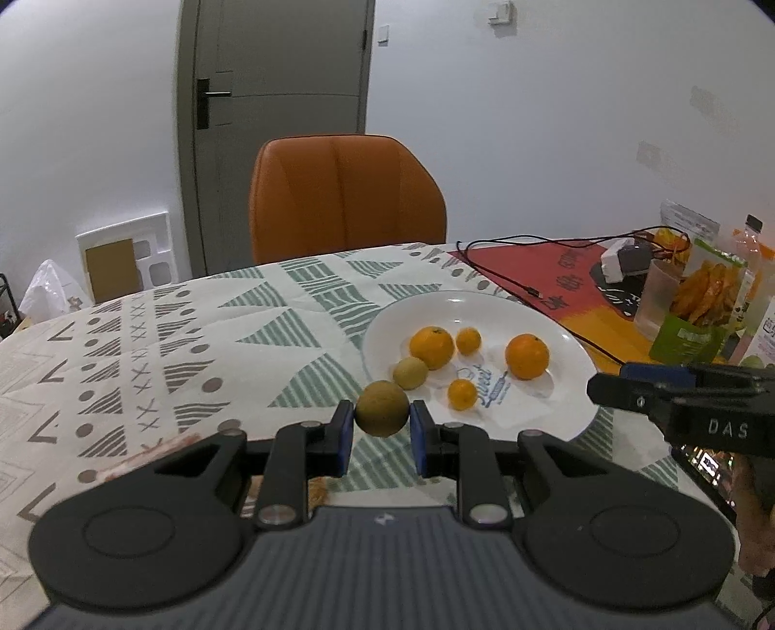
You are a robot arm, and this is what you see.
If this photo were rotated 90 degrees clockwise, would the white plate at column 552, row 403 end up nearer the top or bottom? Format: JSON -> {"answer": "bottom"}
Gust hitting the white plate at column 552, row 403 on its centre-facing side: would it move left or right in the photo? Format: JSON -> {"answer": "right"}
Is the small orange fruit at column 526, row 351 more or less of a hazard to an arm working on the right side of the view than to one on the left? Format: JSON -> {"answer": "more"}
